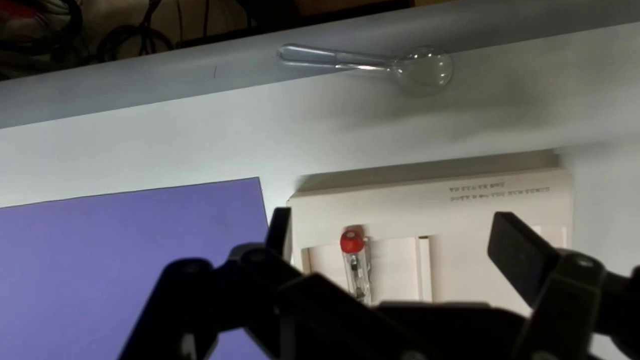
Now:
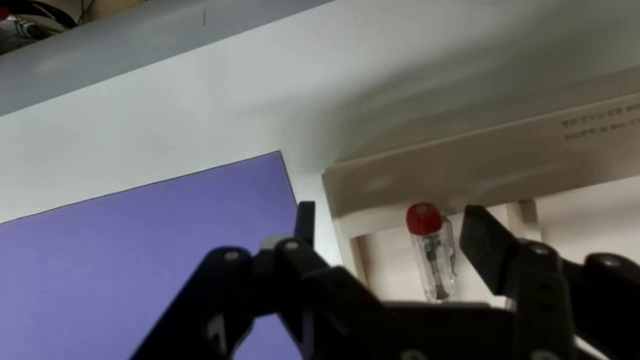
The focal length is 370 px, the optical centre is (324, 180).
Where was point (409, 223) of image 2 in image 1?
[342, 243]
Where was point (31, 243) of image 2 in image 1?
[49, 222]
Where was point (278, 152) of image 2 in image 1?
[257, 178]
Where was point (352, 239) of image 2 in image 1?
[302, 249]
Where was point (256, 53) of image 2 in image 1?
[250, 105]
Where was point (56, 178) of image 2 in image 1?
[79, 174]
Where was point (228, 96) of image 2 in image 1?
[225, 132]
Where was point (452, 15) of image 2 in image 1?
[391, 102]
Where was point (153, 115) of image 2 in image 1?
[165, 138]
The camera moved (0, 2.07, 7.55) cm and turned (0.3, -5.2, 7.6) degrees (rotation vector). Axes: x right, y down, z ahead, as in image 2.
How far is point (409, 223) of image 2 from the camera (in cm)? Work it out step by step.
In image 1: (342, 243)
Lens distortion: small
Corrected for the turn = (342, 243) rotated by (-0.3, 5.2, -7.6) degrees = (384, 240)
Parallax in x = 384 - 409 = -25 px
Pixels from centre = 384 - 324 = 60 px
Depth = (focal length * move right - pixels from centre * move ahead) / parallax = (370 * 0 - 60 * 7.55) / (-25) = (0 - 453) / (-25) = -453 / (-25) = 18.1 cm
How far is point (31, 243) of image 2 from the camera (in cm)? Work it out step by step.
In image 1: (49, 222)
Lens distortion: small
Corrected for the turn = (49, 222) rotated by (-0.3, 5.2, -7.6) degrees = (105, 253)
Parallax in x = 105 - 31 = 74 px
Pixels from centre = 105 - 324 = -219 px
Depth = (focal length * move right - pixels from centre * move ahead) / parallax = (370 * 0 - (-219) * 7.55) / 74 = (0 - (-1653.45)) / 74 = 1653.45 / 74 = 22.3 cm
